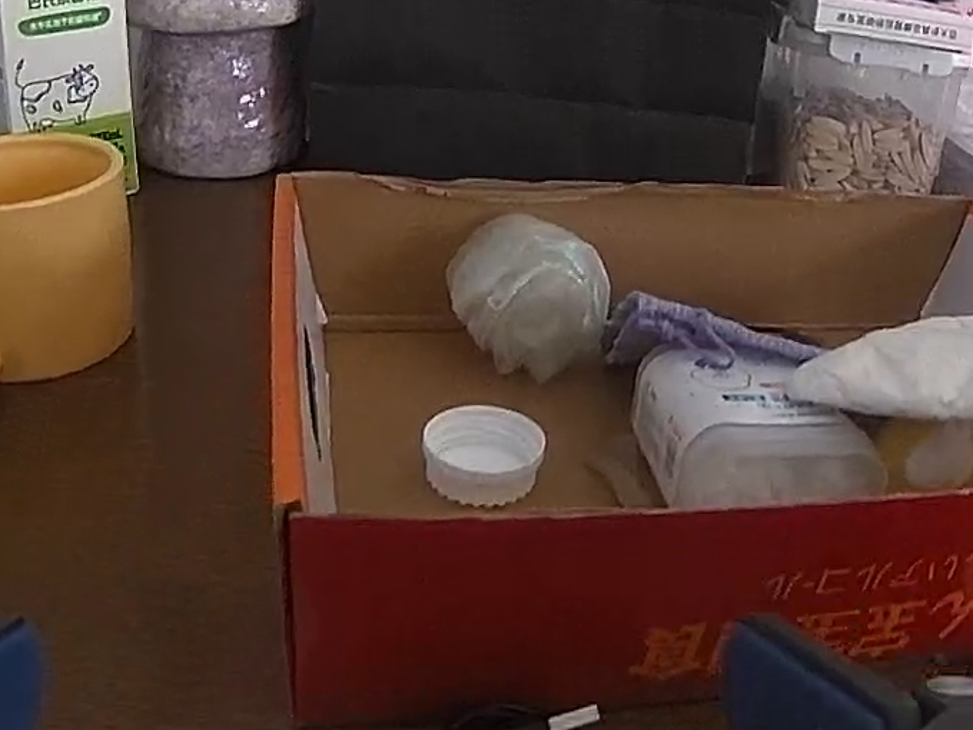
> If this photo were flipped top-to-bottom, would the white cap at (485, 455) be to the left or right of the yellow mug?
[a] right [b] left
[a] right
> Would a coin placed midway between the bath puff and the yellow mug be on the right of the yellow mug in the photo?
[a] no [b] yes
[b] yes
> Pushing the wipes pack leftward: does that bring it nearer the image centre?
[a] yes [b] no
[a] yes
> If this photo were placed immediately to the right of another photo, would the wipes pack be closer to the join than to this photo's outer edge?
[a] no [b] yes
[a] no
